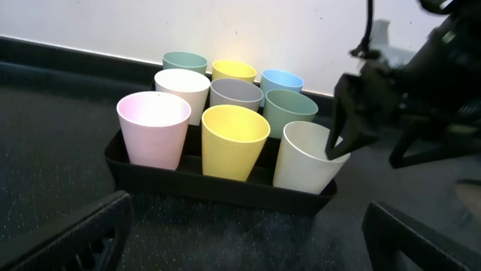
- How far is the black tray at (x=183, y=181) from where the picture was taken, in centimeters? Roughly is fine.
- Around 26 centimeters
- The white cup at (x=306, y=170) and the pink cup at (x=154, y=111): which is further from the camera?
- The pink cup
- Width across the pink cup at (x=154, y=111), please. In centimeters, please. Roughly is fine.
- Around 7 centimeters
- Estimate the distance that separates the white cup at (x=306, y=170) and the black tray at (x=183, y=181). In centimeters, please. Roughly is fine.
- Around 13 centimeters
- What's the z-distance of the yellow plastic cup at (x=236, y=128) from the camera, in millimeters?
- Around 311 millimeters
